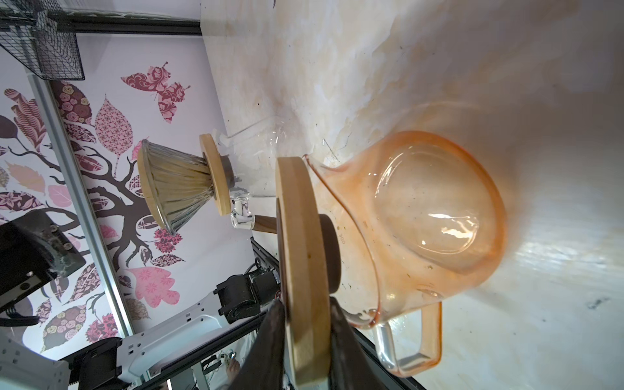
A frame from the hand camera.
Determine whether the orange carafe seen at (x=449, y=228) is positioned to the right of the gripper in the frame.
yes
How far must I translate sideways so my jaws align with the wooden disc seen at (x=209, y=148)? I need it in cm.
10.3 centimetres to the left to line up with the wooden disc seen at (x=209, y=148).
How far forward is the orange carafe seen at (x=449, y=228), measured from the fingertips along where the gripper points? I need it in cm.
I'd say 5.2 centimetres.
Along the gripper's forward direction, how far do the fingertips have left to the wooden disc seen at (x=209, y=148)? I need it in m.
Roughly 0.177 metres ahead of the tips.
